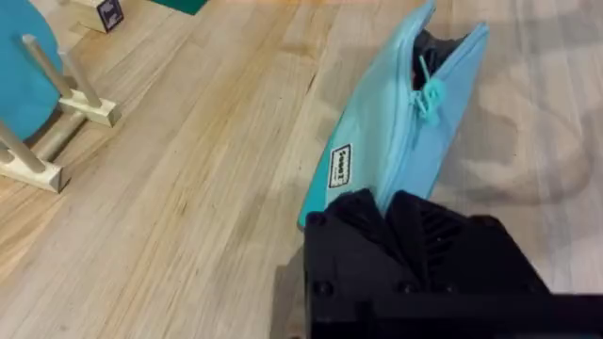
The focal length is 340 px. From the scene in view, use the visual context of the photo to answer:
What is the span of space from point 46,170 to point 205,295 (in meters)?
0.144

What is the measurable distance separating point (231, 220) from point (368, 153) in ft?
0.372

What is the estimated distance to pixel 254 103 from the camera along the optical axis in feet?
1.053

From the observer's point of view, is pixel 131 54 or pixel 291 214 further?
pixel 131 54

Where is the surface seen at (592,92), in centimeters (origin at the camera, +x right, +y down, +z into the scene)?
(33.2, -9.1, 38.9)

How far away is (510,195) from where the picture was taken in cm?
30.1

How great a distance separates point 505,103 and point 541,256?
16.8 centimetres

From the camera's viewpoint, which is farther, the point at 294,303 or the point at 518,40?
the point at 518,40

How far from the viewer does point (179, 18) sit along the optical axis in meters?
0.370

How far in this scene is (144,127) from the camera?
0.292 metres

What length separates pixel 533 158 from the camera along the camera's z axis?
0.327 meters

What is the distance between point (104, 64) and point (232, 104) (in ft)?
0.420

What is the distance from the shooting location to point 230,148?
0.956ft

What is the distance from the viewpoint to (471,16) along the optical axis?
0.440 meters

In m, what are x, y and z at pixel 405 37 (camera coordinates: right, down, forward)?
(0.071, -0.091, 0.229)

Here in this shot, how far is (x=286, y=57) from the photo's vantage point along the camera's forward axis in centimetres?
35.8

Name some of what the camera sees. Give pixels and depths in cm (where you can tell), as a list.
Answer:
- small cube (102, 11)
- bag (386, 141): 21.0 cm
